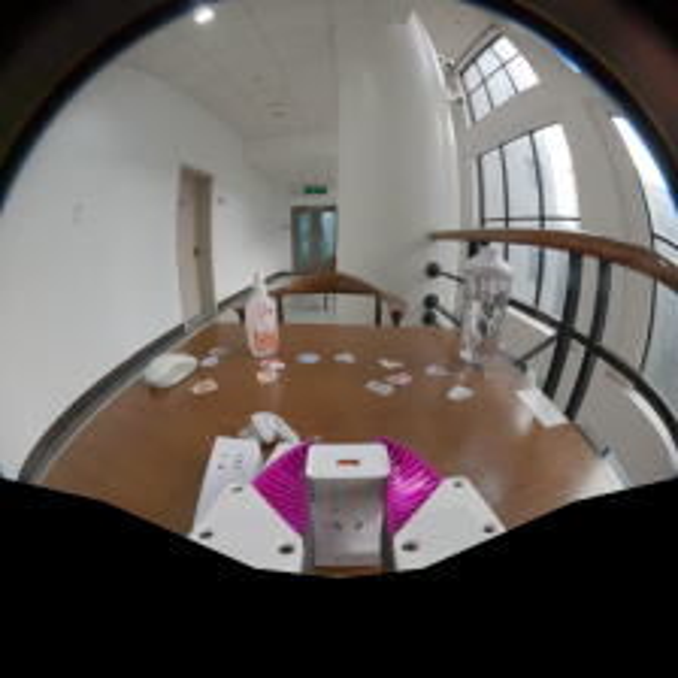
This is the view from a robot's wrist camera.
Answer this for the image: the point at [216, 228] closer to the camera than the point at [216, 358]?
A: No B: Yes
A
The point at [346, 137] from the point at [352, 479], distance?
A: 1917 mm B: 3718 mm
A
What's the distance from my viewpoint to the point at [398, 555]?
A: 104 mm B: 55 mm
B
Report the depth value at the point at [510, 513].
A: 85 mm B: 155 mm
B
